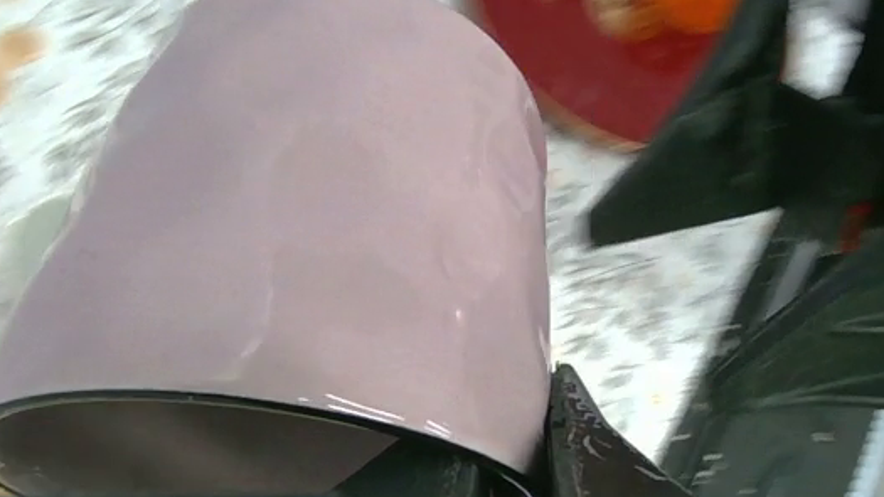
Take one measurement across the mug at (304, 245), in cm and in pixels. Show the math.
Actual size ~ 7.3 cm
Opposite edges: (68, 221), (545, 271)
Apparent size = sqrt((545 - 68)**2 + (271 - 221)**2) = 480 px
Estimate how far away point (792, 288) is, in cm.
58.3
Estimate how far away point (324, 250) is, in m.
0.10
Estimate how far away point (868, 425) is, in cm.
57.7
